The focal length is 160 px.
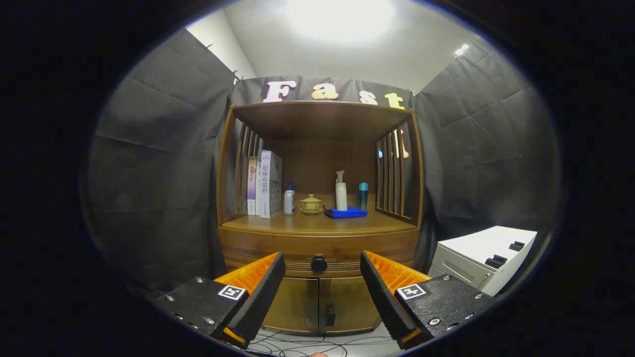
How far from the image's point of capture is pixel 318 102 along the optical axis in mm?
402

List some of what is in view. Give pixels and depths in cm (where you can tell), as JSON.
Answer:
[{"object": "white box", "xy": [483, 258]}, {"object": "round dark knob", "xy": [319, 263], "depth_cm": 32.0}, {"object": "blue bottle", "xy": [363, 195], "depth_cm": 64.3}, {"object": "wooden cabinet", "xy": [317, 297], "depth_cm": 34.9}, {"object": "pump bottle", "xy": [341, 191], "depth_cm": 64.8}, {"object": "tabletop", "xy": [317, 223], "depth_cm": 47.9}]

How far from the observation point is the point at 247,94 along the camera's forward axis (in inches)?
48.78

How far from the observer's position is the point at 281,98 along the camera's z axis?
129.3 cm

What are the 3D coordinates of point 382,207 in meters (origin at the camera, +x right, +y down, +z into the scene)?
(0.265, 0.112, 0.666)

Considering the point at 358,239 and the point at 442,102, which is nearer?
the point at 358,239

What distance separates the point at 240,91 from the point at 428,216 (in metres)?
2.140

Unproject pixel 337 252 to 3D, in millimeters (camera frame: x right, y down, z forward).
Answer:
(38, 189, 367)

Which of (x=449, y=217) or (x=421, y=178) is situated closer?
(x=421, y=178)

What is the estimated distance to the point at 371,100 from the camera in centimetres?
128.4

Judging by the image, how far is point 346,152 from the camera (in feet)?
2.455

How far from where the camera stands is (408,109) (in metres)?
0.404

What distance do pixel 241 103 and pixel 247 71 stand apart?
978mm

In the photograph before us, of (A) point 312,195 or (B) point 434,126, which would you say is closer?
(A) point 312,195

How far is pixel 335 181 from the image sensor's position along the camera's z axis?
2.431 feet

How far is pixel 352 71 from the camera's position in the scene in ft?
4.953

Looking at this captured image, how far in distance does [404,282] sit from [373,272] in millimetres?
27

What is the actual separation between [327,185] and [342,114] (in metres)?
0.375
